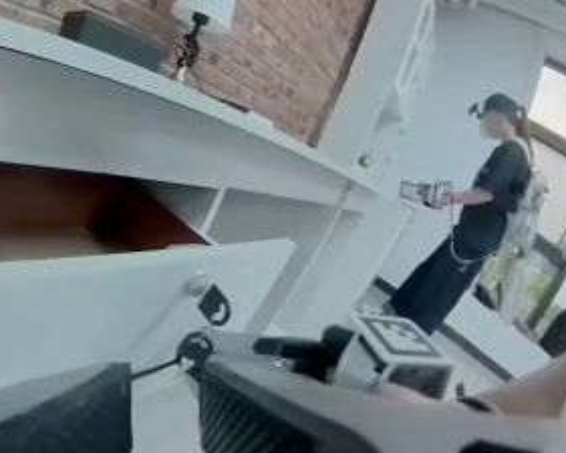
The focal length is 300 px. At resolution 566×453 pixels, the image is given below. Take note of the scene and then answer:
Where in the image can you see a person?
(478, 206)

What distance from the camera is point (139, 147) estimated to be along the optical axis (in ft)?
0.791

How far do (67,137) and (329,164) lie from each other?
1.193ft

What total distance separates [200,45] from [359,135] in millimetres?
1049

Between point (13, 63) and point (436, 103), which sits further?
point (436, 103)

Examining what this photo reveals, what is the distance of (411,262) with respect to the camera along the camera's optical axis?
2.691m

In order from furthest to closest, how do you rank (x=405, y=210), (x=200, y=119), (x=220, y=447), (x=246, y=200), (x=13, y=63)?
(x=405, y=210), (x=246, y=200), (x=200, y=119), (x=13, y=63), (x=220, y=447)

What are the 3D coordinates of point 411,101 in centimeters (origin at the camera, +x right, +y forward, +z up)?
(95.5, 217.5, 85.8)

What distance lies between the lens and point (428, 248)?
2646 millimetres

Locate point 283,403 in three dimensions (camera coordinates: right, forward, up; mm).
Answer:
(3, 85, -51)

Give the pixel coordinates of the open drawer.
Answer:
[95, 288]

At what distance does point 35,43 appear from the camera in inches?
3.68

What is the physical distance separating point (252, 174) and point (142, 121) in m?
0.206

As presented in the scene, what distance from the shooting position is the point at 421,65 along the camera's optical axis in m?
1.957

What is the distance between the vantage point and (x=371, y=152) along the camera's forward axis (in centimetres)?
226.5

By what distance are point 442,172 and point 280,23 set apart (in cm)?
199.4

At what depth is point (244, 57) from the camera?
3.345 ft

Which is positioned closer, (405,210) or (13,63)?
(13,63)

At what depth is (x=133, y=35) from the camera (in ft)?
1.598
